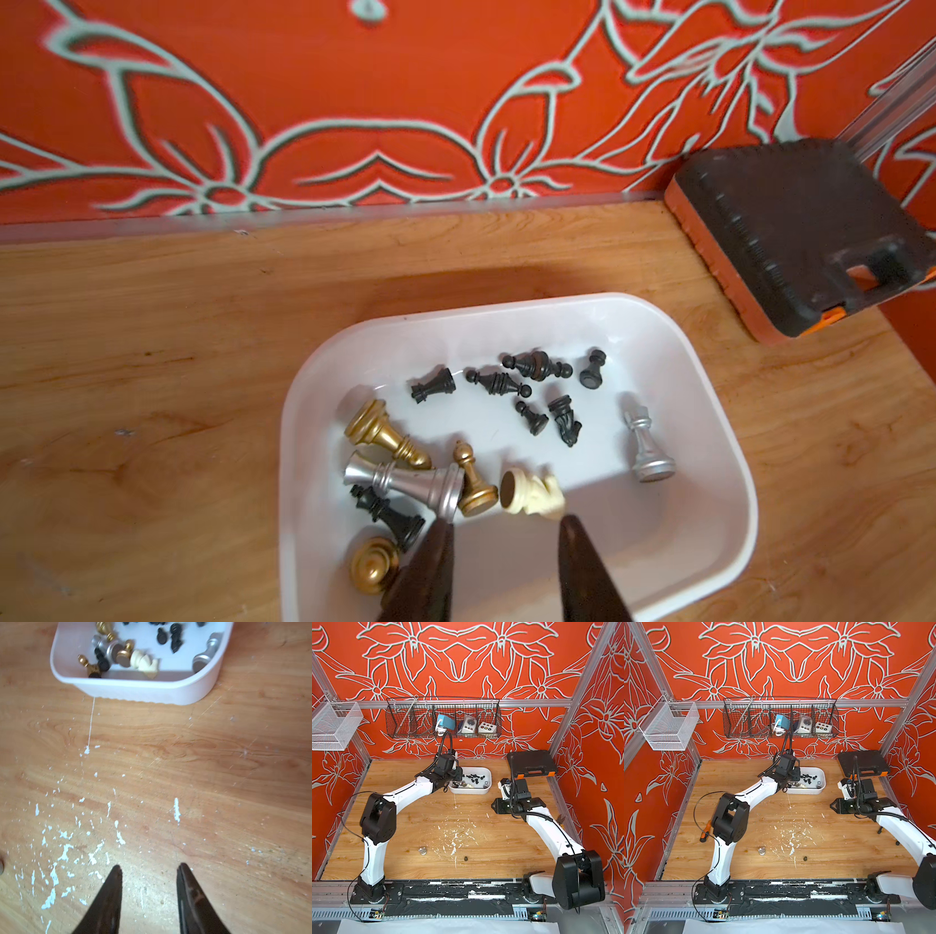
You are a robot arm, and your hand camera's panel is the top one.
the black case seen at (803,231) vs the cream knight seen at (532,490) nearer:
the cream knight
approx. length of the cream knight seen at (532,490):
4.3 cm
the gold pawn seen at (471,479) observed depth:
22.4 cm
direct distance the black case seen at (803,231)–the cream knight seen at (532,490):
34.7 cm
